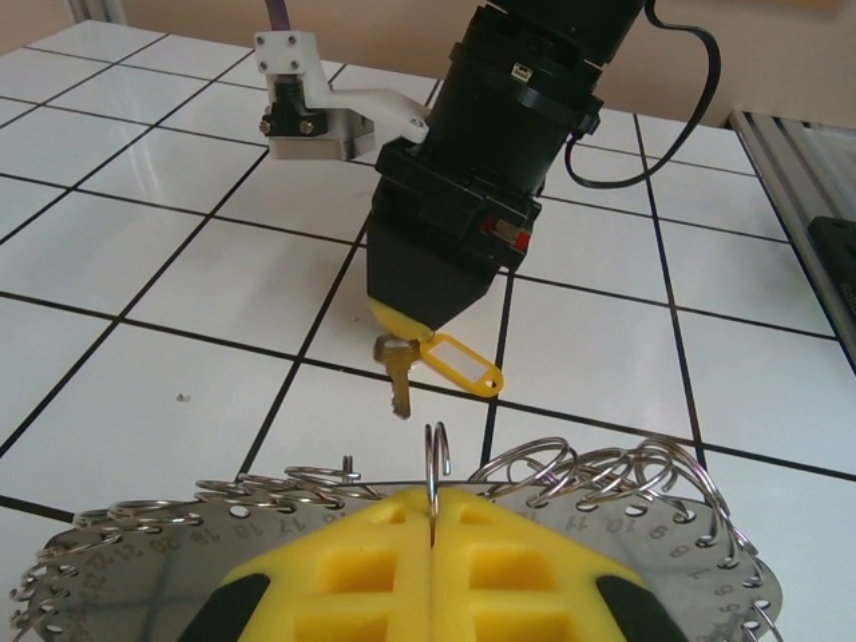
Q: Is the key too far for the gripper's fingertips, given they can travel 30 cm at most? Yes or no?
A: No.
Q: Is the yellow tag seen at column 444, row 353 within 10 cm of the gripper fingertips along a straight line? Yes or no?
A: No.
